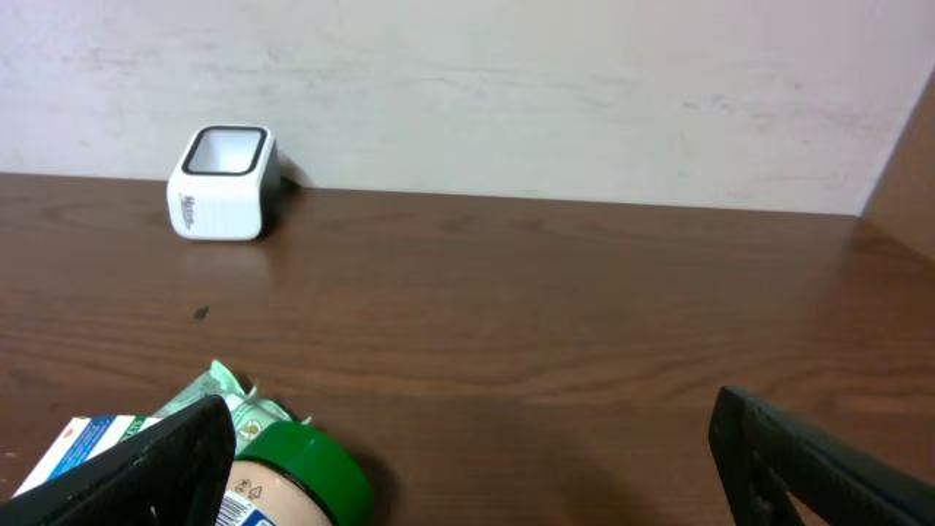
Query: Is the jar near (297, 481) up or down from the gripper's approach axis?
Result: Down
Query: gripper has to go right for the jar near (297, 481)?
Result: No
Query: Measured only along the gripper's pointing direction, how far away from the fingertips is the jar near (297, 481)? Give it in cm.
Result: 6.8 centimetres
